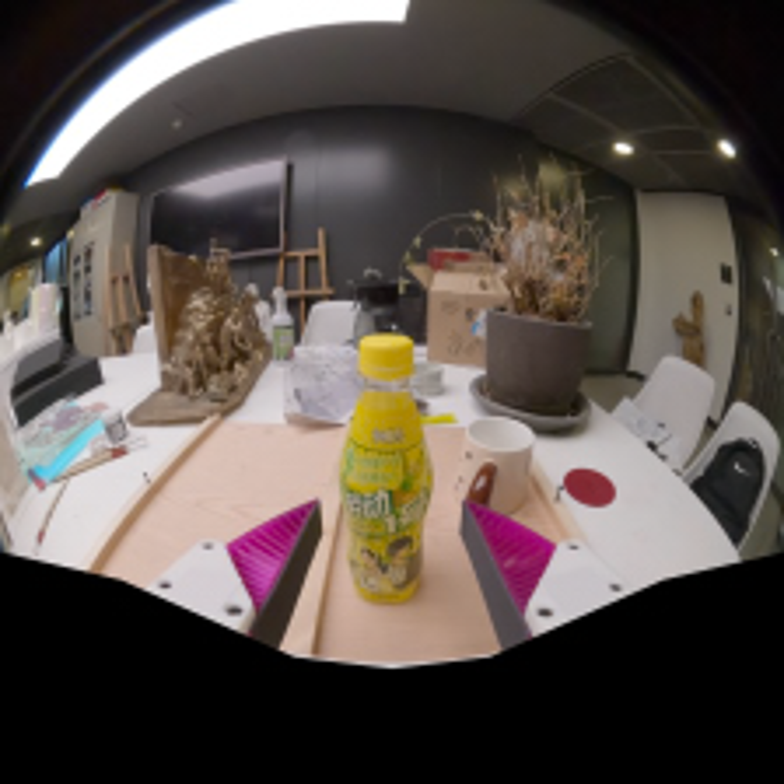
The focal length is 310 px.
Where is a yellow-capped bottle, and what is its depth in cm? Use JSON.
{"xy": [386, 474], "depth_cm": 17.2}
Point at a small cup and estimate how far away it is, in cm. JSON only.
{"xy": [502, 456], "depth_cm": 30.3}
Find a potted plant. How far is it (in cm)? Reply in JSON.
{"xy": [540, 309], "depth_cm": 51.9}
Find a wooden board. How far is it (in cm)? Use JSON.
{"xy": [211, 481], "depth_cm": 37.1}
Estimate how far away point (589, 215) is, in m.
2.426
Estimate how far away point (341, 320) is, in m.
1.861
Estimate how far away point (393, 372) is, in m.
0.163
